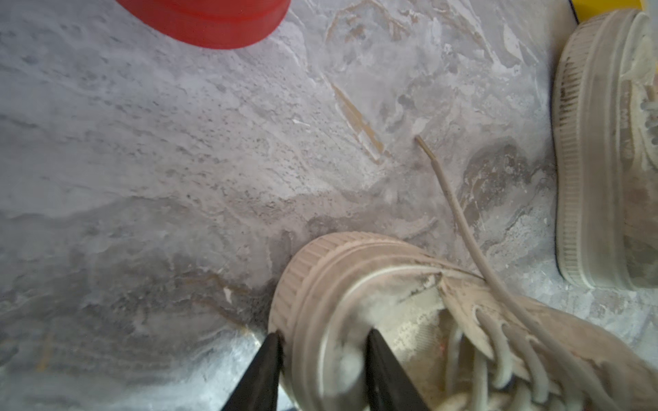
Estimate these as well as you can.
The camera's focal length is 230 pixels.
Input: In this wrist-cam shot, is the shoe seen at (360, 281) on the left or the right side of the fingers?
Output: right
